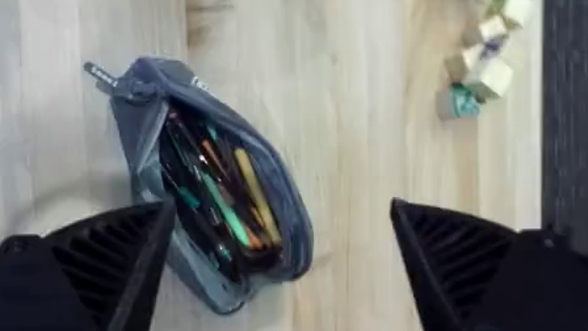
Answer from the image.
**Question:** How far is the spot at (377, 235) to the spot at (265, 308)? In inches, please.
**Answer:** About 5.5 inches.

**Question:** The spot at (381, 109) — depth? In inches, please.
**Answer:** About 19.9 inches.

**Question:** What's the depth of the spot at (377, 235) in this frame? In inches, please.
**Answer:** About 20.1 inches.

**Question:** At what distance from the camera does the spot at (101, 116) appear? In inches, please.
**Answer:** About 16.5 inches.

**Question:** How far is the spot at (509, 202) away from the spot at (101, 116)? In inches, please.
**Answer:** About 17.7 inches.

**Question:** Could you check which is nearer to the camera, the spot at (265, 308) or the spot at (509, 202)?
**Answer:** The spot at (265, 308).

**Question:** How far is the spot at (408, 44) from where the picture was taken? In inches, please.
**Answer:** About 20.2 inches.

